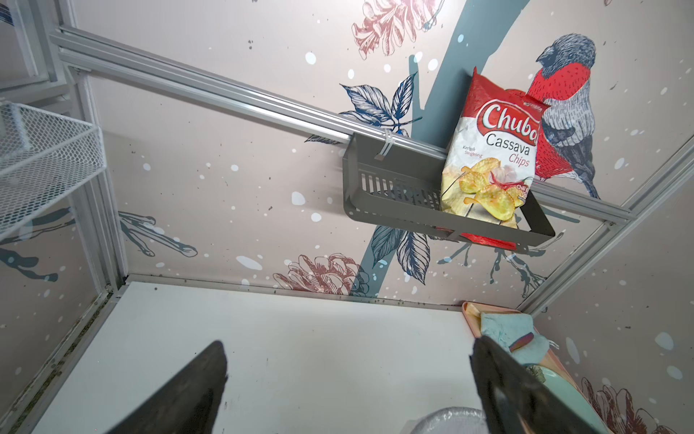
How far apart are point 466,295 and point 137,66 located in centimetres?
93.7

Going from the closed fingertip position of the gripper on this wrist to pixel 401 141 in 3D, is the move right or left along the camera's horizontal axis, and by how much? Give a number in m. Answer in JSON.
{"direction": "right", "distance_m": 0.098}

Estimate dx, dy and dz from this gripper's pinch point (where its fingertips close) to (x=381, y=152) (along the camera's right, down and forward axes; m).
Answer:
(0.063, -0.149, 0.337)

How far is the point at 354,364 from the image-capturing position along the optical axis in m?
0.53

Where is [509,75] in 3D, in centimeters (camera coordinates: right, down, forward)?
(30.6, -23.9, 45.4)

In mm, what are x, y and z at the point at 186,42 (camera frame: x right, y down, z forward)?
(-228, -227, 348)

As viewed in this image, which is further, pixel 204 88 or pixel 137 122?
pixel 137 122

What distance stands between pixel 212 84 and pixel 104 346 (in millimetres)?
452

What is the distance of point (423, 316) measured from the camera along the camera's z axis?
700 millimetres

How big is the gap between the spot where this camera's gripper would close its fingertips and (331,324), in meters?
0.54

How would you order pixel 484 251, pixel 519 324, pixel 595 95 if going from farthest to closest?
pixel 519 324 → pixel 484 251 → pixel 595 95

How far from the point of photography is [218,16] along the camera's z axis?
34.1cm

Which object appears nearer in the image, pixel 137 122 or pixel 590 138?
pixel 137 122

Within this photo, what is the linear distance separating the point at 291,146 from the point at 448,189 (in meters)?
0.30

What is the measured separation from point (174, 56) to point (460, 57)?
1.500 ft

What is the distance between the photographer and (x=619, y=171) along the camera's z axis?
23.65 inches

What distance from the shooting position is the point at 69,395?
1.182ft

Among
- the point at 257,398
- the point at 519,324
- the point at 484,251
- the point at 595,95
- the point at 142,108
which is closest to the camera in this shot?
the point at 142,108

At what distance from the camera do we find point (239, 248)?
0.57 meters

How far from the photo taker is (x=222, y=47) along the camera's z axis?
0.36 m

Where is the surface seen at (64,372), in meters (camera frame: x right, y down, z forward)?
(-0.447, 0.239, 0.386)

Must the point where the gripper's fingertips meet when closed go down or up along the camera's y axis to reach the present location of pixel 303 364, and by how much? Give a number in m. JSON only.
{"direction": "down", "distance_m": 0.241}

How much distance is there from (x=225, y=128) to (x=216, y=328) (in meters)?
0.37

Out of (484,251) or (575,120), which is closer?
(575,120)

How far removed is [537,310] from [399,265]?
561 mm

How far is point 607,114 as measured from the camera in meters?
0.52

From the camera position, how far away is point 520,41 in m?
0.43
